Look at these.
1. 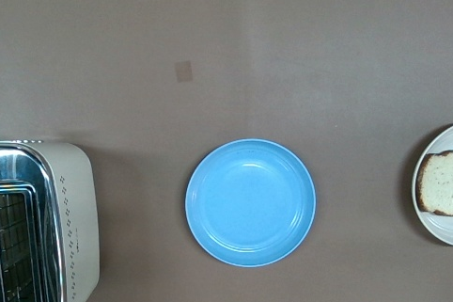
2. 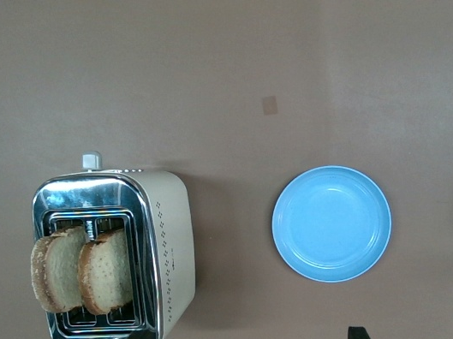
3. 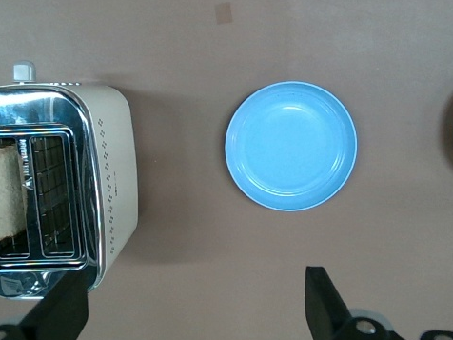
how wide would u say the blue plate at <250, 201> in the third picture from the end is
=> 20.2 centimeters
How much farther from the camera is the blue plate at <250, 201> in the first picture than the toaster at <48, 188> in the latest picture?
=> 14.7 centimeters
